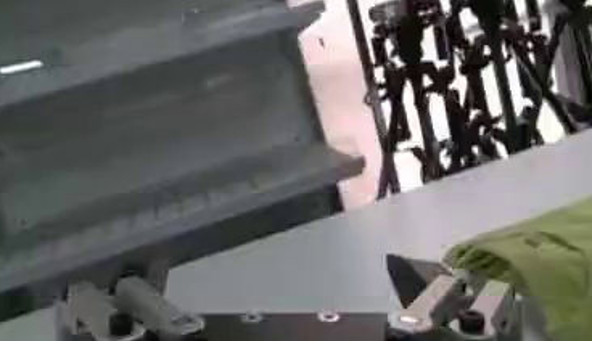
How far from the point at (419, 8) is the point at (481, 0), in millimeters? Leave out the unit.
273
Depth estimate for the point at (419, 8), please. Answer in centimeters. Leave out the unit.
128.3
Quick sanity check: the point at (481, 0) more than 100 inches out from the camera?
No.
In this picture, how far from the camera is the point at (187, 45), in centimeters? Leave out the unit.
107.9
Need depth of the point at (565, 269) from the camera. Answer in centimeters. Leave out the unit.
39.8
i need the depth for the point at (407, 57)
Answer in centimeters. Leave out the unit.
137.4
